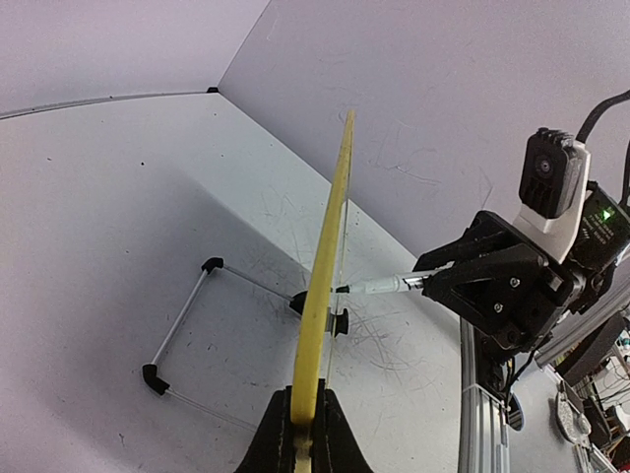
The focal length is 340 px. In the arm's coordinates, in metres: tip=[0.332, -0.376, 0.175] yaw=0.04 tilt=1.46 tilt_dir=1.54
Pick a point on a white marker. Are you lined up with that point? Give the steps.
White marker: at (411, 281)
Where the gripper would land if it went straight down: below the picture
Gap right in the picture ≈ 0.062 m
Gap up in the picture ≈ 0.083 m
Picture right, in the arm's axes = (cos(yaw), sin(yaw)) = (cos(0.04), sin(0.04)) = (0.999, 0.040)
Picture up, in the arm's axes = (-sin(yaw), cos(yaw)) = (-0.040, 0.999)
Move = gap right × picture right + gap up × picture up = 0.062 × (0.999, 0.040) + 0.083 × (-0.040, 0.999) = (0.059, 0.085) m
Target = tip + move = (0.332, -0.376) + (0.059, 0.085) = (0.391, -0.291) m
Distance to move = √(0.059² + 0.085²) = 0.103 m
Lined up (within 0.02 m)? 0.103 ≥ 0.02, so no
